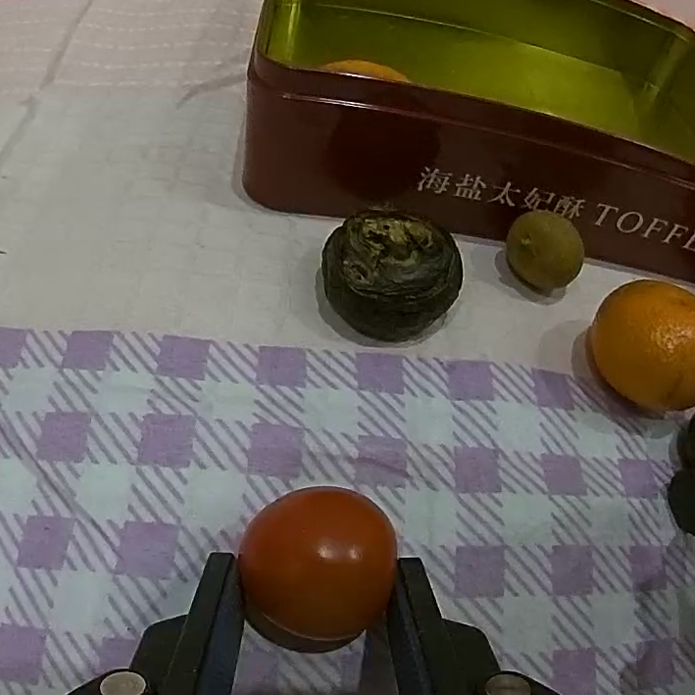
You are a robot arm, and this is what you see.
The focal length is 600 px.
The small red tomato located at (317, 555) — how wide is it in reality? 2.9 cm
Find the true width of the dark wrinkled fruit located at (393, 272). 3.7 cm
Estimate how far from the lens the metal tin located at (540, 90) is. 25.0 cm
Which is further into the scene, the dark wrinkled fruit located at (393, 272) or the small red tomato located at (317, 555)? the dark wrinkled fruit
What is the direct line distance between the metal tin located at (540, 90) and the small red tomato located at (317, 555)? 26.0 cm
